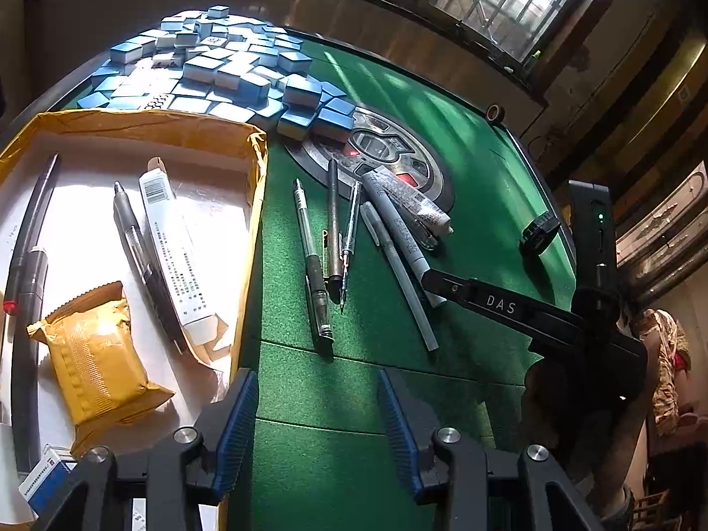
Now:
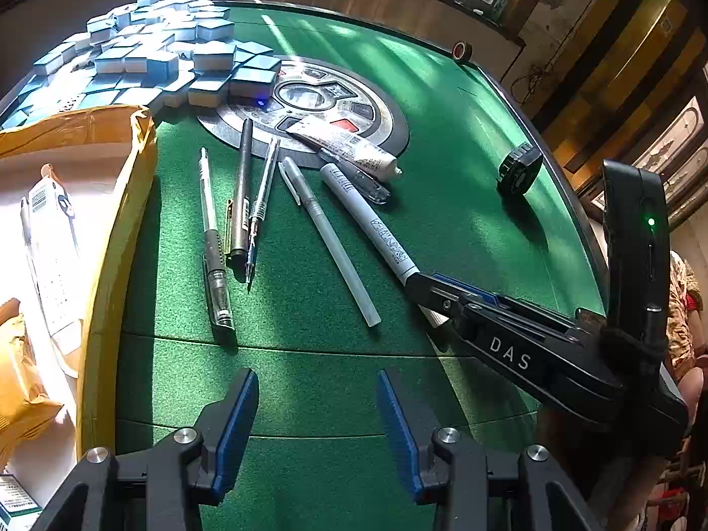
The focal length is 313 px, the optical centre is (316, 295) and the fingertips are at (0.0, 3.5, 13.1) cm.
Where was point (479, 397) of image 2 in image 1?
[505, 417]
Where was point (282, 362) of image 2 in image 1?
[366, 372]
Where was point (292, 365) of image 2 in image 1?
[374, 375]
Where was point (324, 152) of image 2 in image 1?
[392, 201]
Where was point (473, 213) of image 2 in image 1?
[500, 268]
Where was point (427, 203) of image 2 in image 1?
[468, 257]
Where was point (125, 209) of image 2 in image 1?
[256, 222]
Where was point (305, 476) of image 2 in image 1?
[380, 467]
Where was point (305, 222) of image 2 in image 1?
[382, 261]
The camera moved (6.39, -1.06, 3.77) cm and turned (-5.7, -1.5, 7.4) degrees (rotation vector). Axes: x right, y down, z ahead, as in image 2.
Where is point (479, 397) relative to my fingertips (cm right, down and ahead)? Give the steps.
Match in image 1: (505, 417)
Lens distortion: too large to triangulate
Depth by eye ≈ 19.0 cm
Right of the camera ≈ 11.5 cm
Down from the camera ≈ 7.2 cm
From the fingertips = (right, down, depth) − fingertips = (11.5, 7.2, 19.0) − (0.0, 3.5, 13.1) = (11.5, 3.7, 5.9) cm
Would the fingertips close on that exact spot? no
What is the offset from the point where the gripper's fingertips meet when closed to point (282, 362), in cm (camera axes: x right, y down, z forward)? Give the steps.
Match in image 1: (366, 372)
Lens distortion: small
Corrected for the turn = (366, 372) rotated by (5.7, 1.5, -7.4) degrees = (381, 333)
Shift in x = 381 − 282 = 99 px
Pixels from centre = 381 − 316 = 65 px
Depth = (focal length × move right − pixels from centre × move ahead) ÷ shift = (313 × 6.39 − 65 × 3.77) ÷ 99 = (2000.07 − 245.05) ÷ 99 = 1755.02 ÷ 99 = 17.7 cm
Right of the camera = (x − centre x) × depth ÷ focal length = (282 − 316) × 17.7 ÷ 313 = -1.9 cm
Down from the camera = (y − centre y) × depth ÷ focal length = (362 − 295) × 17.7 ÷ 313 = 3.8 cm
From the fingertips = (right, down, depth) − fingertips = (-1.9, 3.8, 17.7) − (0.0, 3.5, 13.1) = (-1.9, 0.3, 4.6) cm
Would the fingertips close on that exact spot? no
